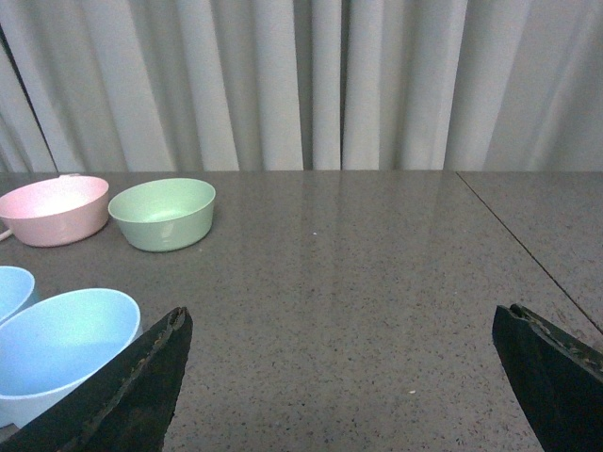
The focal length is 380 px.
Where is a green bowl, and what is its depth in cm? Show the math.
Pixel: (152, 228)
Endpoints: (111, 214), (212, 214)
Span in pixels = 212 − 111 = 101 px
Physical span ≈ 10.8 cm
Distance from the camera = focal length × physical span ÷ span in pixels = 380 × 10.8 ÷ 101 = 40.6 cm
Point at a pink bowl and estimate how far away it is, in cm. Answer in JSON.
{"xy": [40, 221], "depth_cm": 39.4}
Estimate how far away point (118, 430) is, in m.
0.07
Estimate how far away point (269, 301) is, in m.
0.34
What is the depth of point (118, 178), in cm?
61.5
